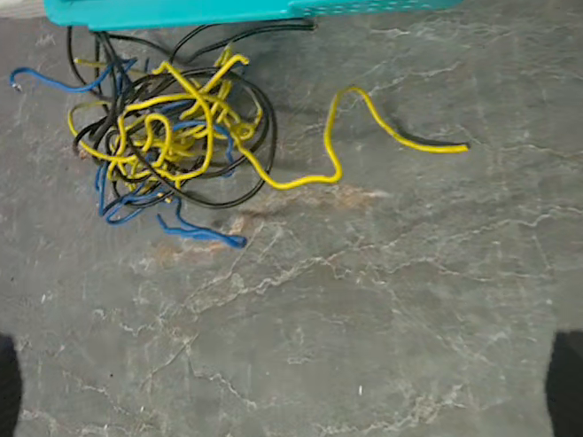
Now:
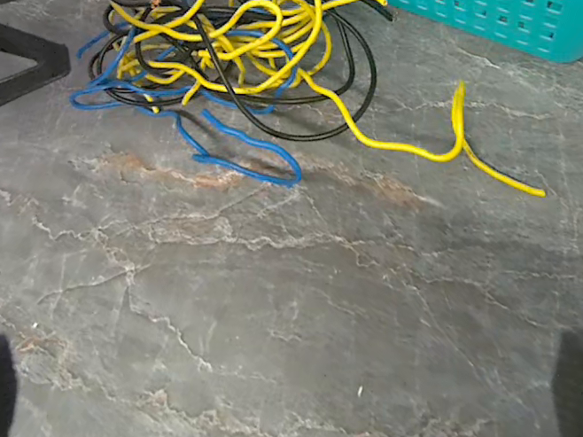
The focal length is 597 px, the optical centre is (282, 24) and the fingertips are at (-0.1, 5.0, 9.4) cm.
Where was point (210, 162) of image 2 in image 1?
[203, 235]
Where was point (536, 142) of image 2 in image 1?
[453, 95]
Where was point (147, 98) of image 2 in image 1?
[156, 197]
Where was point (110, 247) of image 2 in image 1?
[170, 329]
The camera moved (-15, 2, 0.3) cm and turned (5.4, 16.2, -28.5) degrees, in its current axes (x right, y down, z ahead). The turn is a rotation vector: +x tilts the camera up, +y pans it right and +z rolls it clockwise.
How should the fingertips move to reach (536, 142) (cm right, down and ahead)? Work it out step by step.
Same point in image 1: (453, 95)
Lens distortion: small
Corrected for the turn = (453, 95) rotated by (-5.4, -16.2, 28.5) degrees = (221, 180)
Parallax in x = 221 - 536 = -315 px
Pixels from centre = 221 - 282 = -61 px
Depth = (focal length * move right - pixels from centre * move ahead) / parallax = (597 * (-15) - (-61) * 0.3) / (-315) = (-8955 - (-18.3)) / (-315) = -8936.7 / (-315) = 28.4 cm
Right of the camera: about 12.1 cm
Down from the camera: about 5.3 cm
Offset = (right, down, depth) - fingertips = (12.1, 5.3, 28.4) - (-0.1, 5.0, 9.4) = (12.2, 0.3, 19.0) cm
If I closed now, would that point be between the fingertips? no
